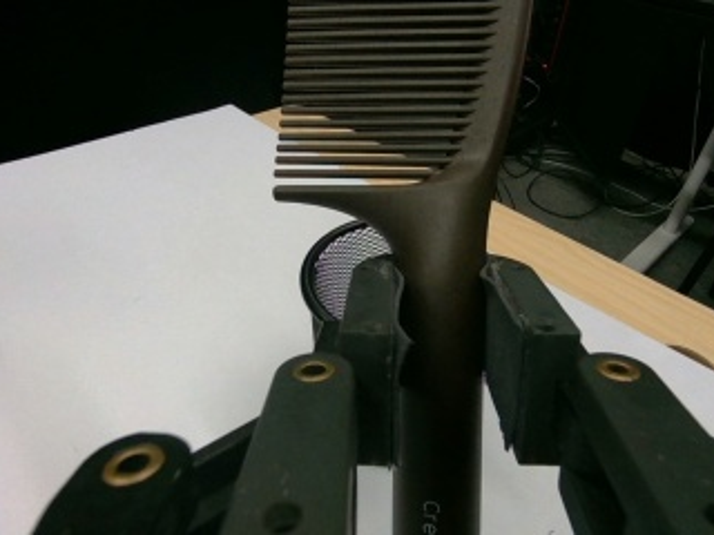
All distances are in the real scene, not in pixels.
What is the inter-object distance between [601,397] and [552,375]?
0.011m

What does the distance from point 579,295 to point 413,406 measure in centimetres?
32.5

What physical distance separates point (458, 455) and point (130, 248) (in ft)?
1.159

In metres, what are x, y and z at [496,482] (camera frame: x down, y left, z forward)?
(0.110, -0.072, 0.242)

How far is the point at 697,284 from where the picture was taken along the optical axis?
128.9cm

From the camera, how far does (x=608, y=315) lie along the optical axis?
33.1 centimetres

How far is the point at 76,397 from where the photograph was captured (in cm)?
28.4

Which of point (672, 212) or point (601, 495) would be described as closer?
point (601, 495)

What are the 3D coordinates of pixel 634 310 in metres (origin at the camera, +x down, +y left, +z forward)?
(0.034, -0.217, 0.361)

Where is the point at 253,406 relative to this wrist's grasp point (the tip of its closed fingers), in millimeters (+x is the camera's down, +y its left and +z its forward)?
(72, 76, 168)

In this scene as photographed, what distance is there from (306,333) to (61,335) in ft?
0.501

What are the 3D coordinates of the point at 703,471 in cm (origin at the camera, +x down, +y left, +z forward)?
(2.2, -3.7, 4.8)

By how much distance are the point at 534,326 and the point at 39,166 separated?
52.5 centimetres

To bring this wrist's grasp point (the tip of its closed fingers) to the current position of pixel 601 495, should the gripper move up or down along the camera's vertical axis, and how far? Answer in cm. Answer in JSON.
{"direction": "down", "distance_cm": 2.5}

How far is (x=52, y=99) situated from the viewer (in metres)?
0.830

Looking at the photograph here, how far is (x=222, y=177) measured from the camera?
471 mm

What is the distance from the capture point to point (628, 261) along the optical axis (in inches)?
52.83

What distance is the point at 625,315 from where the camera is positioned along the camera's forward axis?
0.358 m

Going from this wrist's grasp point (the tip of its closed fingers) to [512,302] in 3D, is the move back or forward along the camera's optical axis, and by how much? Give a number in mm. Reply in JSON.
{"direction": "back", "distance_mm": 30}

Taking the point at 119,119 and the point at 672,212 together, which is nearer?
the point at 119,119

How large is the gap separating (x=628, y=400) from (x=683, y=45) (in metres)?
1.726

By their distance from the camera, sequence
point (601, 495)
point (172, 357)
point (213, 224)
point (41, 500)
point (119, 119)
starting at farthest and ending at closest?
1. point (119, 119)
2. point (213, 224)
3. point (172, 357)
4. point (41, 500)
5. point (601, 495)

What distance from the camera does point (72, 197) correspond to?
0.439 m

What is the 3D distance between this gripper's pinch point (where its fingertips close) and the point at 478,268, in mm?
18

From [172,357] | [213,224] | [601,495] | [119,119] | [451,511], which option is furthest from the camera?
[119,119]

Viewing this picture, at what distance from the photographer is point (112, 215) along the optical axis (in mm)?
420

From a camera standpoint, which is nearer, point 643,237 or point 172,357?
point 172,357
